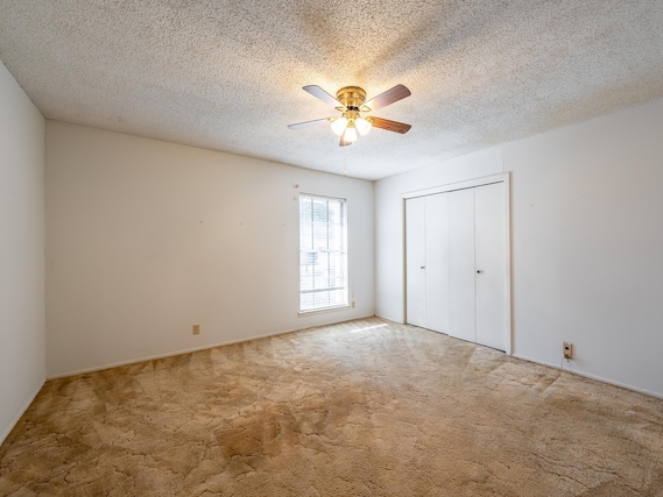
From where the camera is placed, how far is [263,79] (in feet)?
7.18

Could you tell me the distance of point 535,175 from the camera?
317 centimetres

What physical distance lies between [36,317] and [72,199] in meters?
1.14

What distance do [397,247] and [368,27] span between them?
140 inches

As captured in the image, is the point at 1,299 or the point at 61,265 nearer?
the point at 1,299

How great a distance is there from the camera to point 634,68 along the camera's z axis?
6.46ft

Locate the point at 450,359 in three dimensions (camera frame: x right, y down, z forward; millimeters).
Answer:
(1340, 1241, 3268)

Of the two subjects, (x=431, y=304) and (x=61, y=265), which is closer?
(x=61, y=265)

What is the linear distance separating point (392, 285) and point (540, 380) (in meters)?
2.52

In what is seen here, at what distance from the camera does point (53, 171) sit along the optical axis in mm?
2946

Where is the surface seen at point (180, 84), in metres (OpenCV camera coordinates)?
(-1.14, -1.24, 2.28)

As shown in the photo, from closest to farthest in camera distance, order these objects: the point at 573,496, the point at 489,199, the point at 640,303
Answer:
the point at 573,496 → the point at 640,303 → the point at 489,199

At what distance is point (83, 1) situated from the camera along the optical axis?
156cm

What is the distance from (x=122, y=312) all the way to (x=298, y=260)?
219cm

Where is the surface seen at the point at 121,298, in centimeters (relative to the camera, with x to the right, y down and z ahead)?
(-223, 53, 323)

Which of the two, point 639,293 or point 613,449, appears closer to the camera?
point 613,449

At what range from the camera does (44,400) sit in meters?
2.50

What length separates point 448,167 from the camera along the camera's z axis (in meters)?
4.08

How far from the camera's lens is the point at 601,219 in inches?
106

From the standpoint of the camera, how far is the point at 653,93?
229 cm

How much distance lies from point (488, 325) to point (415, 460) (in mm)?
2422

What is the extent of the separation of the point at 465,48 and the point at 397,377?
2709mm

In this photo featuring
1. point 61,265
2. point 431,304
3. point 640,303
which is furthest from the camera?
point 431,304
